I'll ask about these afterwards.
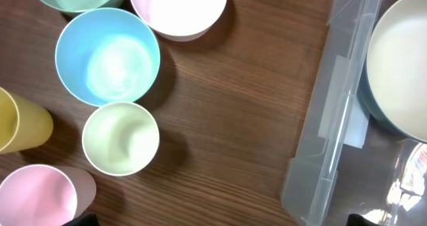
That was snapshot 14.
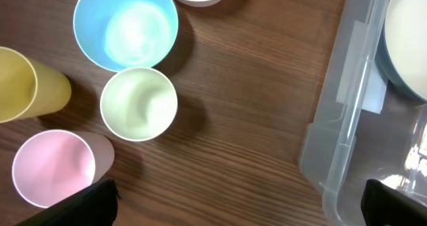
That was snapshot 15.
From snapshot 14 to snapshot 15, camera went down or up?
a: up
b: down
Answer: b: down
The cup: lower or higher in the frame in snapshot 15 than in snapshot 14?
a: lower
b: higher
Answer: b: higher
